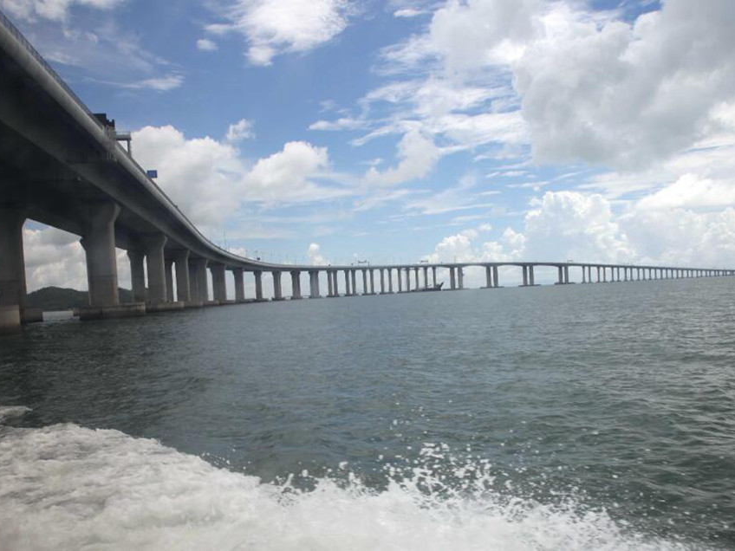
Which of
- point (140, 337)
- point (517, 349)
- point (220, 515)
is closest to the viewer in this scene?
point (220, 515)

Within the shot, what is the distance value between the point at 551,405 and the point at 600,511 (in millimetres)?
6735

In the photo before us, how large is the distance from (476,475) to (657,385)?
31.3 feet

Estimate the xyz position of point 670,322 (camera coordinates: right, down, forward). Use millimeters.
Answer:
(21614, 3377, 36350)

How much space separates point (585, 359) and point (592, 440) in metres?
11.8

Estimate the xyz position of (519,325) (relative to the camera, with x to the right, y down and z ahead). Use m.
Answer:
(12.20, 4.00, 41.17)

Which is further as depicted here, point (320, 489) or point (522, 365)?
point (522, 365)

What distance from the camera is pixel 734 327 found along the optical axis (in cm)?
3104

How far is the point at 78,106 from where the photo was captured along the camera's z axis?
43667mm

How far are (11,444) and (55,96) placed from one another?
3555 centimetres

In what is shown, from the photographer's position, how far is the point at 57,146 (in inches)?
1850

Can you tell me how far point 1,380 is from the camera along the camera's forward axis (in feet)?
68.8

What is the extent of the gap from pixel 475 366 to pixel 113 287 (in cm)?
5945

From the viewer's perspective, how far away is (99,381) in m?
20.8

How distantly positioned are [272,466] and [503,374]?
37.0ft

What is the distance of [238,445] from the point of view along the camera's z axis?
1136cm

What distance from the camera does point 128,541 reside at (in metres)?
6.56

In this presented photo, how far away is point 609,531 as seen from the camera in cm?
675

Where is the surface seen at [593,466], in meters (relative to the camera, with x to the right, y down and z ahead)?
(4.05, 3.43, 9.18)

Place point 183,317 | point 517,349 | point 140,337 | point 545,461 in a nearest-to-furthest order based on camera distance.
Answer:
point 545,461 → point 517,349 → point 140,337 → point 183,317

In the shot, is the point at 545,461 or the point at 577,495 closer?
the point at 577,495

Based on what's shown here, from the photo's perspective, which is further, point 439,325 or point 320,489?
point 439,325

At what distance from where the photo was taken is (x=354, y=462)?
10.1 meters
